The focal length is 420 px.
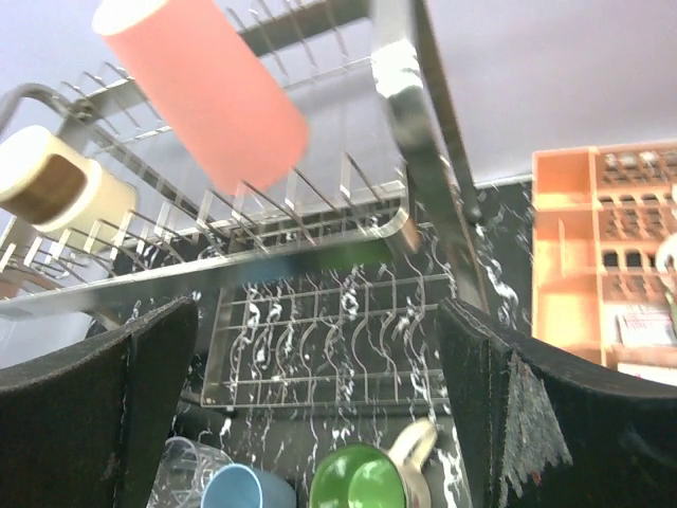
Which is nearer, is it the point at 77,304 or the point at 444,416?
the point at 77,304

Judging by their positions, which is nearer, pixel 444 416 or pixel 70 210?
pixel 70 210

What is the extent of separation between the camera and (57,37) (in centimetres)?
51.6

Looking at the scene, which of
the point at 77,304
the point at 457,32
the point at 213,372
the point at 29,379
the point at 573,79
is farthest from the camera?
the point at 213,372

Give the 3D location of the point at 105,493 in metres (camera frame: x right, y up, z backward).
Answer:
(-0.050, -0.050, -0.088)

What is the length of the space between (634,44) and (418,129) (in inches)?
15.96

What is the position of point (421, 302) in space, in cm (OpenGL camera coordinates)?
(11.5, -6.2, -58.1)

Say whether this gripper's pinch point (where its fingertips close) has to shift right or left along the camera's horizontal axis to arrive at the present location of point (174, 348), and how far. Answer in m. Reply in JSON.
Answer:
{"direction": "left", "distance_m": 0.042}

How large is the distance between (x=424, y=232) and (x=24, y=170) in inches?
19.38

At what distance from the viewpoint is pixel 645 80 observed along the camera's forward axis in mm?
483

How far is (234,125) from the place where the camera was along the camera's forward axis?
0.268 metres

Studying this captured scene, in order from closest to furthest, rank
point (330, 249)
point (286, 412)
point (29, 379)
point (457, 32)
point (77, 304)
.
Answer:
point (29, 379), point (330, 249), point (77, 304), point (457, 32), point (286, 412)

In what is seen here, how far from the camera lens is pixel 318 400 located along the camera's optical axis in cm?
57.1

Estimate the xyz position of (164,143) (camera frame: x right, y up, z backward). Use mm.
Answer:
(-279, 183, -660)

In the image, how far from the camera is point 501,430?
0.312ft

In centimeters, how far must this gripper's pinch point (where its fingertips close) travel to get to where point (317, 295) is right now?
50.6

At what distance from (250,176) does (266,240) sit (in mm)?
461

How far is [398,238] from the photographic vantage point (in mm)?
219

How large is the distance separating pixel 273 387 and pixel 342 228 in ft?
0.889

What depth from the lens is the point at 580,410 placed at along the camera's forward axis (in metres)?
0.066

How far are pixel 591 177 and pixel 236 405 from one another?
55.5 cm

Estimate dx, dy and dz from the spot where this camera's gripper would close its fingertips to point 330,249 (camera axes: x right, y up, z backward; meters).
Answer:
(0.003, 0.021, -0.075)

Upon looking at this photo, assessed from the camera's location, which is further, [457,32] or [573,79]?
[573,79]

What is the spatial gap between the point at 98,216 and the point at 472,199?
1.444ft

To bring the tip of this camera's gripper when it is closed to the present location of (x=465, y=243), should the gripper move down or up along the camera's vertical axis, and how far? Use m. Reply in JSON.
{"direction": "up", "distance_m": 0.027}

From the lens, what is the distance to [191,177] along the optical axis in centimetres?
72.1

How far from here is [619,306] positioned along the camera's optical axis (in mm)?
470
